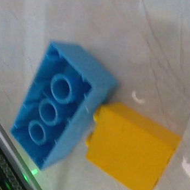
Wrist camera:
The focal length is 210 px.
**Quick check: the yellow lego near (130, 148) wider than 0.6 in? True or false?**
true

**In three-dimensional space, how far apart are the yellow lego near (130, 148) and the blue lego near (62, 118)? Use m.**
approx. 0.040 m

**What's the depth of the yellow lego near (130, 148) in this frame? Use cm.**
approx. 9.8 cm

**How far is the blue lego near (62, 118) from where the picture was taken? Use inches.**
approx. 4.4 in

